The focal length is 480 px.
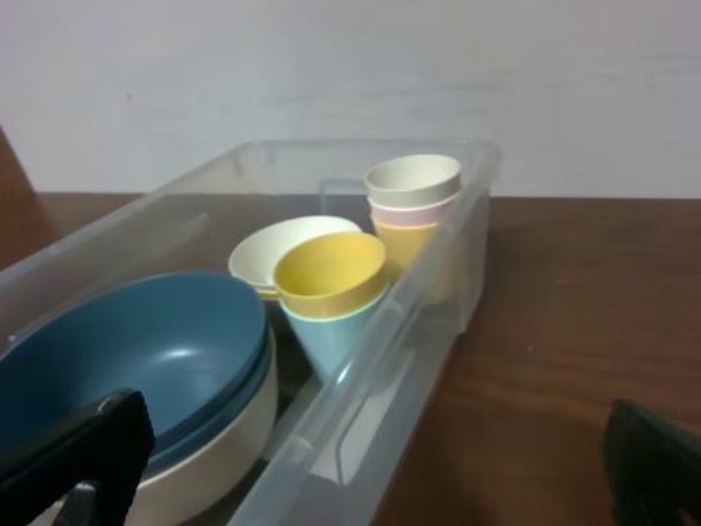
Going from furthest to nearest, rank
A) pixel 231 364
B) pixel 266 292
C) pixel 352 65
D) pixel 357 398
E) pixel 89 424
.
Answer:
pixel 352 65
pixel 266 292
pixel 231 364
pixel 357 398
pixel 89 424

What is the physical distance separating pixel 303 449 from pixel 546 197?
1.697 ft

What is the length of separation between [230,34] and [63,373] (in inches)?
18.83

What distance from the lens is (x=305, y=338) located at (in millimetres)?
305

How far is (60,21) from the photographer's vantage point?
2.397 feet

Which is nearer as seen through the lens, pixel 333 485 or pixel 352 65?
pixel 333 485

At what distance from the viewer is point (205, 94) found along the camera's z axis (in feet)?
2.258

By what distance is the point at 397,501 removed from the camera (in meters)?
0.277

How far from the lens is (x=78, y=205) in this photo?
0.874 metres

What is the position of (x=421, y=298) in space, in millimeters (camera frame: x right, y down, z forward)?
(36, 18, 235)

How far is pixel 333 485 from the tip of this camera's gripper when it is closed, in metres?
0.133

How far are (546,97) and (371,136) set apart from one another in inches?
8.48

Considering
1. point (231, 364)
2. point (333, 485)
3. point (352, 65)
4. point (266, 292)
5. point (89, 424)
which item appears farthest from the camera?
point (352, 65)

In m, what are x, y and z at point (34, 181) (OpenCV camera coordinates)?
(-0.630, -0.162, 0.965)

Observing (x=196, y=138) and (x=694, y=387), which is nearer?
(x=694, y=387)

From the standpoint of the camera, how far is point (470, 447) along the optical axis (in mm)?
299

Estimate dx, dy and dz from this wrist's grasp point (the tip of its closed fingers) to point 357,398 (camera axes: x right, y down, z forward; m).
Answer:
(-0.001, 0.017, 0.087)

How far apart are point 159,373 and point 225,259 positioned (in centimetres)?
15.6

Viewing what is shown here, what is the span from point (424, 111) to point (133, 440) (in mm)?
542

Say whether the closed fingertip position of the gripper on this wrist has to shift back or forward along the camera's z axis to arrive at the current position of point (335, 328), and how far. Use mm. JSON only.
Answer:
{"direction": "forward", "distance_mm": 195}

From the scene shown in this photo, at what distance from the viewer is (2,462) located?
0.068 meters

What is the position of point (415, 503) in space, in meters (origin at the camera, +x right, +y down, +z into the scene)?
(0.038, 0.140, 0.274)

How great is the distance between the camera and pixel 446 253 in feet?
0.843

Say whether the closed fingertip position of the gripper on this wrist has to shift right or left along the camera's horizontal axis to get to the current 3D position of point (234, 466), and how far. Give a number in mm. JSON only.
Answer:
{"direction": "left", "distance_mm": 68}

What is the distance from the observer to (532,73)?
19.84 inches

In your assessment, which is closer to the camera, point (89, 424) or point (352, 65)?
point (89, 424)

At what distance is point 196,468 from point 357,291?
0.125 metres
